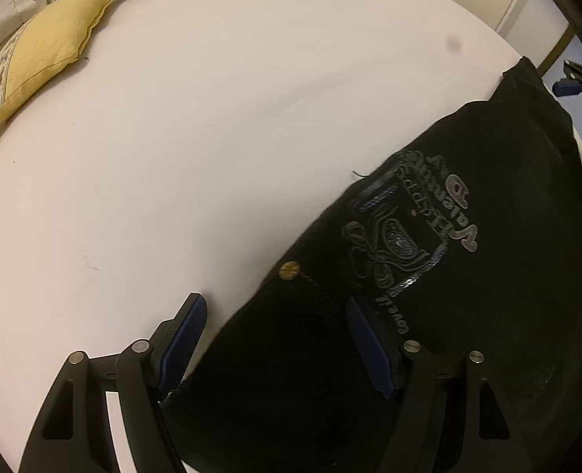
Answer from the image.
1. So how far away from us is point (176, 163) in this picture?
The range from the camera to point (176, 163) is 15.1 centimeters.
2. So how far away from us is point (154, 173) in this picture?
Measured from the camera, point (154, 173) is 15.0 centimeters away.
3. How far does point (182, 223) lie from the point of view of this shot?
In this image, the depth of point (182, 223) is roughly 14.2 centimeters.
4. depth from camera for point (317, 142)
Looking through the camera, point (317, 142) is about 15.4 centimeters away.
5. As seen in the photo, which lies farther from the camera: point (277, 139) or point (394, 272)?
Between point (277, 139) and point (394, 272), the one lying at greater depth is point (277, 139).
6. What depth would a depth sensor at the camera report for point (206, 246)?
As far as I can tell, point (206, 246) is 14.0 centimeters from the camera.
